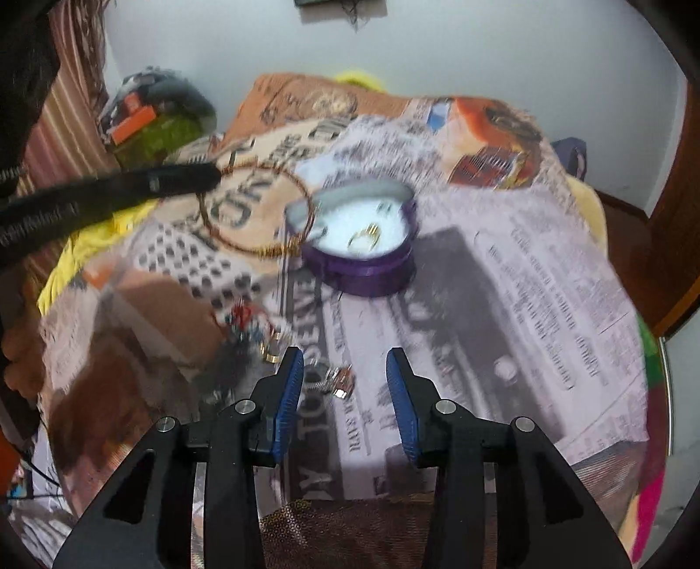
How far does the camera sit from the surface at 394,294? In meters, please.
That's 0.166 meters.
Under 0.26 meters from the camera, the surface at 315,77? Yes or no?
No.
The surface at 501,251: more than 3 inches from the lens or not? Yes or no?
Yes.
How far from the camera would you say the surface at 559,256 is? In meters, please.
Around 0.164 meters.
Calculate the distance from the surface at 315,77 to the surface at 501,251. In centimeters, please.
Roughly 65.4 centimeters in a straight line.
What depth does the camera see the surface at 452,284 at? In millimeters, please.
It's about 163 millimeters away.
